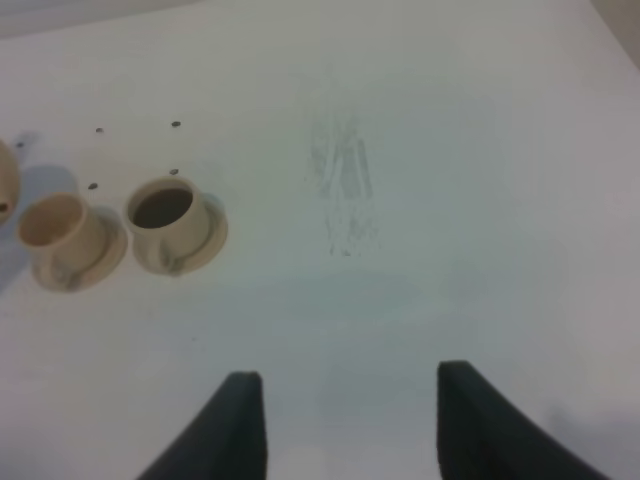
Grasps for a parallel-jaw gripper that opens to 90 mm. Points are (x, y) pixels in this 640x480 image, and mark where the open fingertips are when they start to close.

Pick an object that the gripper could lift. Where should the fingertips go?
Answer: [[16, 253], [123, 232]]

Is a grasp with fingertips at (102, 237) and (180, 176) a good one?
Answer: No

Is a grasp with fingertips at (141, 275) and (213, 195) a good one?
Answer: Yes

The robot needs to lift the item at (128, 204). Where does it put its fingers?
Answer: [[121, 254], [214, 201]]

